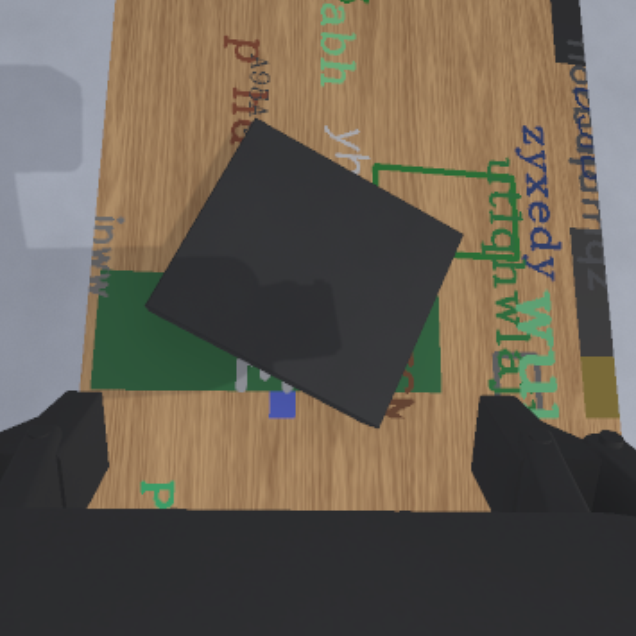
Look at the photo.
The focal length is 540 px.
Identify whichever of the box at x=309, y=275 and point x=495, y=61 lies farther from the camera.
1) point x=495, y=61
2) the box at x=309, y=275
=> 1
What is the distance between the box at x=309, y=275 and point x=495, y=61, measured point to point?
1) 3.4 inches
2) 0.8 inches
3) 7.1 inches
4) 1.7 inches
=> 3
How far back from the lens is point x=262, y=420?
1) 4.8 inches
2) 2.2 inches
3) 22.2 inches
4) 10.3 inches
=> 4
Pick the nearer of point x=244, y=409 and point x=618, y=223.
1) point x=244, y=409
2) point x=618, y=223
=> 1
